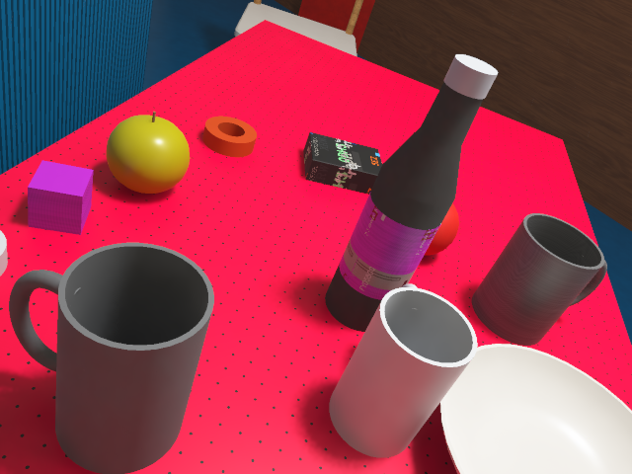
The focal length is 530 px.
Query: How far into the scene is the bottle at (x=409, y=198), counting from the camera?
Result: 379 mm
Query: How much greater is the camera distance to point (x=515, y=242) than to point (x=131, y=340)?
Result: 143 mm
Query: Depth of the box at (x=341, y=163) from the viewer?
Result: 624 mm
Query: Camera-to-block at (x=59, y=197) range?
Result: 423 mm
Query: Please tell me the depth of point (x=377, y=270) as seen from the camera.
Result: 418 mm
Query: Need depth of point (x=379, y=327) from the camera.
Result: 326 mm
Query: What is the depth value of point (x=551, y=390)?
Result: 446 mm
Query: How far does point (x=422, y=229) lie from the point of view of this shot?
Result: 394 mm
